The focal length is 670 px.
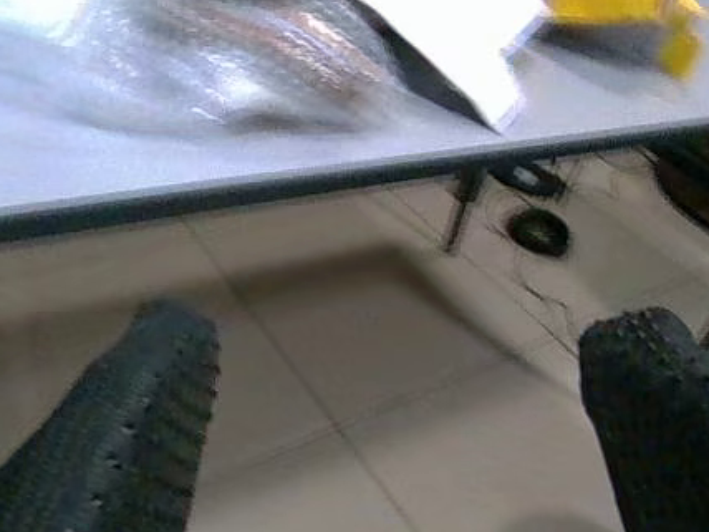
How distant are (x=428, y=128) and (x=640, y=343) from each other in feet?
0.993

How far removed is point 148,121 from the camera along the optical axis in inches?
12.21

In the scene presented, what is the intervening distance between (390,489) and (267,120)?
798 millimetres

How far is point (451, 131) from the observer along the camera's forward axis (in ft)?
1.251

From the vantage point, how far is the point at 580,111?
45.2 cm

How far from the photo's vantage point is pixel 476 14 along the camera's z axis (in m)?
0.413

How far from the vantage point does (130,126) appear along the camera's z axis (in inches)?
12.06

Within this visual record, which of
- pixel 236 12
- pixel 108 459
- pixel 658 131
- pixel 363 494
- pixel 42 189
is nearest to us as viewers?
pixel 108 459

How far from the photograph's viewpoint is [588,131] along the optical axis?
429 millimetres

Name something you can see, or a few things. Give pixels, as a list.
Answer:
- clear wrapper (255, 29)

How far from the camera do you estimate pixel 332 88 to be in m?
0.322

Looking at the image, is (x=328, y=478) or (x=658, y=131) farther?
(x=328, y=478)

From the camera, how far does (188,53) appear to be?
31.5 cm

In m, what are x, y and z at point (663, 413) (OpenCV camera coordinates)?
(0.037, 0.018, 0.080)

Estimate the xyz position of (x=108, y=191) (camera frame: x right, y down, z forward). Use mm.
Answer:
(-98, -30, 267)

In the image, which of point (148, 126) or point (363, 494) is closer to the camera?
point (148, 126)

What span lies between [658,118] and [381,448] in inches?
28.65

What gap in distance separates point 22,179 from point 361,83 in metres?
0.157
